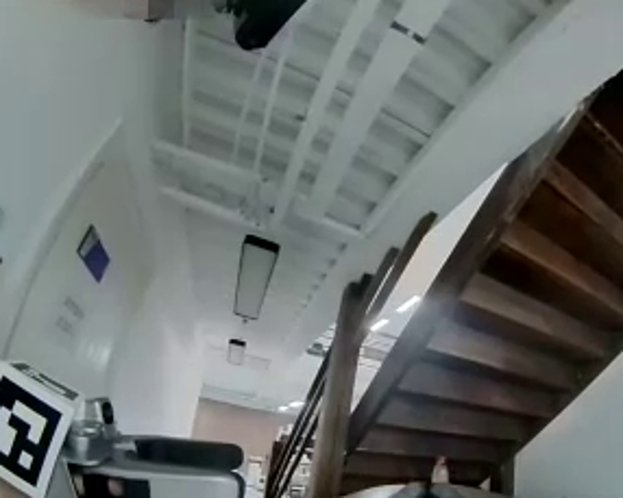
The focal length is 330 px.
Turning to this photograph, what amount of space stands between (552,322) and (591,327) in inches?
14.84

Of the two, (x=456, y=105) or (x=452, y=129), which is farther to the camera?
(x=456, y=105)

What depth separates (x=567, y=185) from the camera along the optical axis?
38.81 inches

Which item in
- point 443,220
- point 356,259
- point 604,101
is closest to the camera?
point 604,101

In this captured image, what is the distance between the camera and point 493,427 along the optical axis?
5.295 feet

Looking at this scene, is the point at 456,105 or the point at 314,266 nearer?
the point at 456,105

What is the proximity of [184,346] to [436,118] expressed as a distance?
3566 millimetres

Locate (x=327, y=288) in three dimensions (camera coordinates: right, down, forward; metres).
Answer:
(0.123, 0.308, 2.676)

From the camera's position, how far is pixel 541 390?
5.057 feet

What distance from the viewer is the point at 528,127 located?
0.953 m

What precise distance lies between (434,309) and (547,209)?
1.993 ft

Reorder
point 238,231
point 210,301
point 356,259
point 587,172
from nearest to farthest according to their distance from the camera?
point 587,172
point 356,259
point 238,231
point 210,301

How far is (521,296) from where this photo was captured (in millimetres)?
1257

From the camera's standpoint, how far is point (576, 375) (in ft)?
4.628

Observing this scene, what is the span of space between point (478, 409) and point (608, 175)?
1.503 metres

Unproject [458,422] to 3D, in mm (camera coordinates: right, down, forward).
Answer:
(810, 1009, 1596)

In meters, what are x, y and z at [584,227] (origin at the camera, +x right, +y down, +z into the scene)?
(1.060, -0.144, 1.032)

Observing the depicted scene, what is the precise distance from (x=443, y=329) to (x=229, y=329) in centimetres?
360.1

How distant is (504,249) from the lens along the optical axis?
1.094 meters

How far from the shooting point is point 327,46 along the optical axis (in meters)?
1.293

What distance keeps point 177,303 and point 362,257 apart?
188.5 centimetres

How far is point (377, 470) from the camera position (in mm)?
1768

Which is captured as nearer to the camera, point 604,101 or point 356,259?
point 604,101
